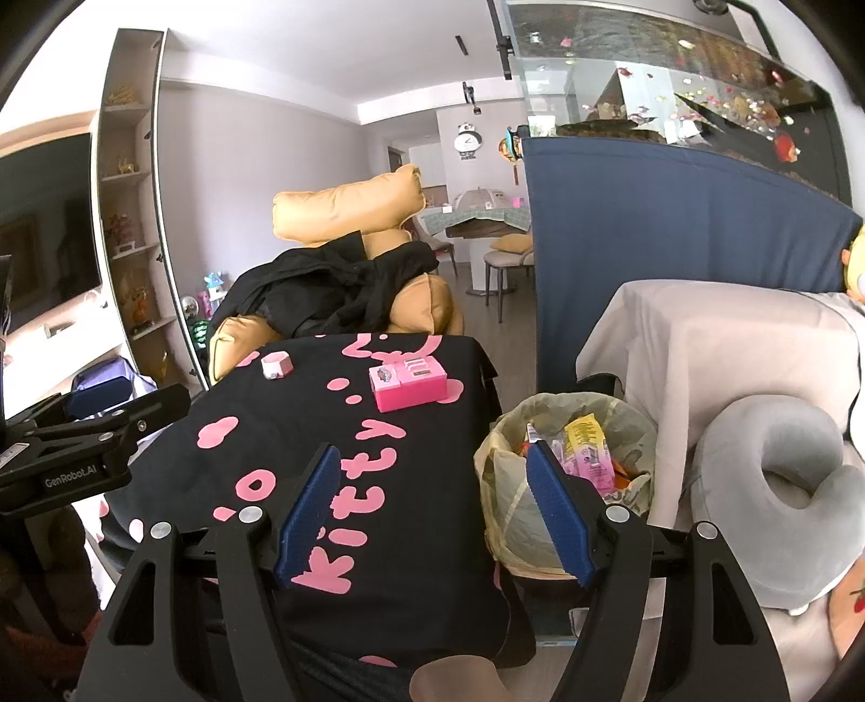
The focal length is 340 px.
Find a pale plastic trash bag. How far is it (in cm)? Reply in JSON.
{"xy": [518, 537], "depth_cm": 30.6}
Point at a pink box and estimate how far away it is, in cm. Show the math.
Position in the image: (404, 383)
Edge pixels: (373, 390), (446, 375)
Apparent size = sqrt((446 - 373)^2 + (390 - 375)^2) = 75 px
Physical size ≈ 11.1 cm
Distance from the camera = focal length * physical size / apparent size = 340 * 11.1 / 75 = 50.3 cm
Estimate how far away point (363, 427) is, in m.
0.468
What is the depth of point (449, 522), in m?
0.311
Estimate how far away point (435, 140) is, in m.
4.818
